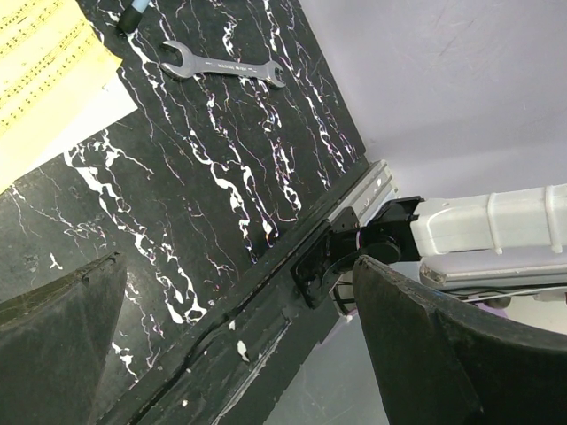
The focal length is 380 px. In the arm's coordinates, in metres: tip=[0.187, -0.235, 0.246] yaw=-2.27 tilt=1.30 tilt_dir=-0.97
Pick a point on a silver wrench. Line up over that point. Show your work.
Silver wrench: pixel (197, 65)
Going straight down, the gripper lands at: (43, 300)
Gap right in the picture ~ 0.129 m
Gap up in the picture ~ 0.293 m
Picture right, in the arm's axes = (cos(yaw), sin(yaw)) = (cos(-2.27), sin(-2.27)) = (-0.644, -0.765)
Picture up, in the arm's axes = (-sin(yaw), cos(yaw)) = (0.765, -0.644)
Move = gap right * picture right + gap up * picture up = 0.129 * (-0.644, -0.765) + 0.293 * (0.765, -0.644) = (0.141, -0.287) m
Goal = tip + move = (0.187, -0.235) + (0.141, -0.287) = (0.328, -0.522) m
Length of the move = sqrt(0.141**2 + (-0.287)**2) = 0.320 m
Lined up before moving (within 0.02 m)? 0.320 >= 0.02, so no
